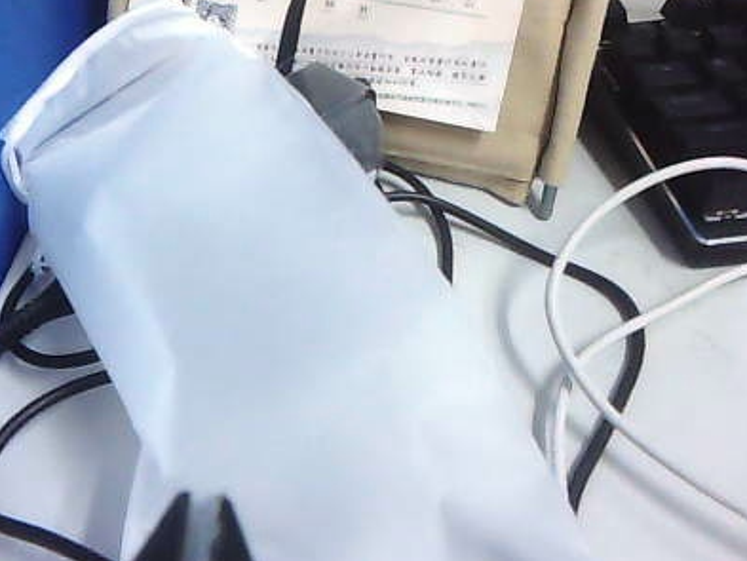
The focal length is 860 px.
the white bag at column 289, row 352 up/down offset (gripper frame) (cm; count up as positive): -6.8
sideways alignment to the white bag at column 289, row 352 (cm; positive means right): 0.9
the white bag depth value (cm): 21.7
